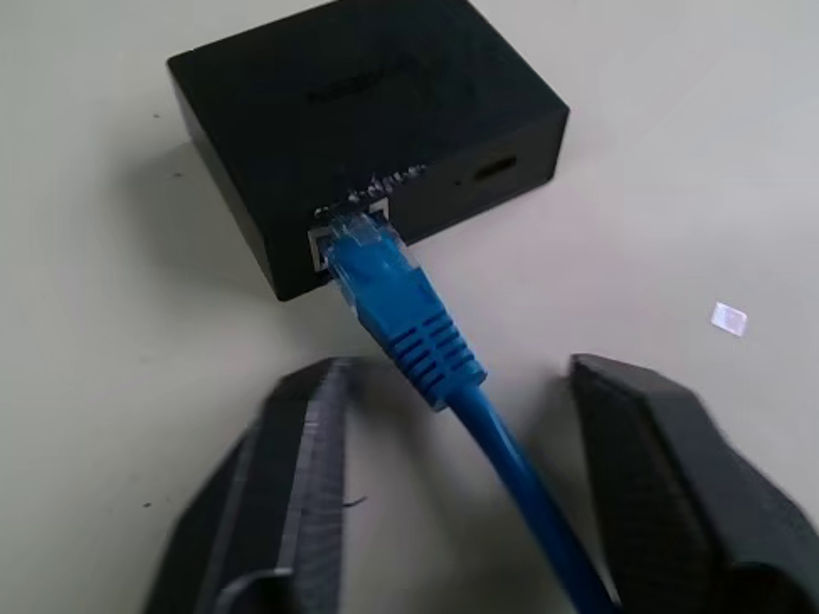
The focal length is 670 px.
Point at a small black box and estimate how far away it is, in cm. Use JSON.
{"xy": [372, 95], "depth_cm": 11.3}
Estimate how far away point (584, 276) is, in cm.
11.8
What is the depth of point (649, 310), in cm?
11.5
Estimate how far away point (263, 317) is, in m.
0.115
